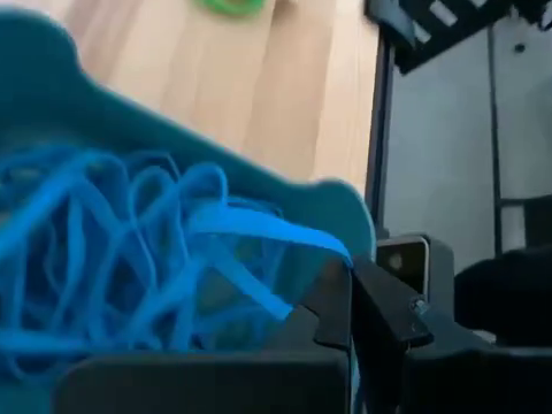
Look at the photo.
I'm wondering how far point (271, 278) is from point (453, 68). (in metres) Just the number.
2.14

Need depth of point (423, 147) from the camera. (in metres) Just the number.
1.63

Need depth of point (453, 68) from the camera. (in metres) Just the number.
1.93

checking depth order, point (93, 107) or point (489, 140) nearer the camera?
point (93, 107)

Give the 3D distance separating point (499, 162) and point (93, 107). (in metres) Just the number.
2.29

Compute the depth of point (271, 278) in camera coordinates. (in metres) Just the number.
0.18

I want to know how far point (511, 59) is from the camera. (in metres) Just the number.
2.39

